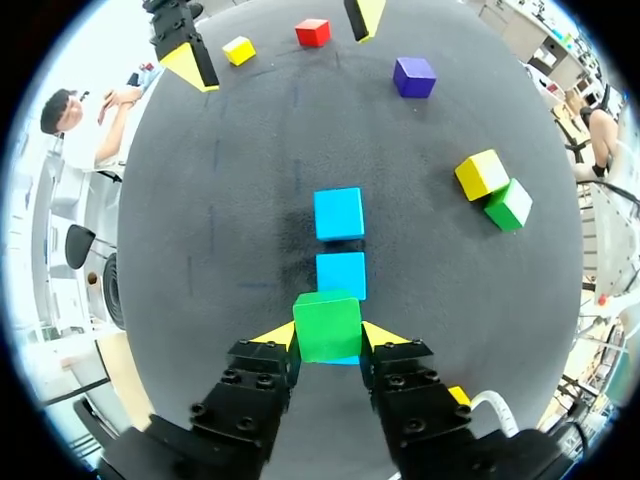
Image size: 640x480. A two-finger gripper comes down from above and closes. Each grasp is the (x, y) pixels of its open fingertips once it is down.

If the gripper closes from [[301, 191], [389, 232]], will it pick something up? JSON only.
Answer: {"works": true}

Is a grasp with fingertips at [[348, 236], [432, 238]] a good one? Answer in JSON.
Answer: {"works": false, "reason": "finger_hits_object"}

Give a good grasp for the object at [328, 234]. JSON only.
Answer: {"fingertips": [[305, 221], [376, 217]]}

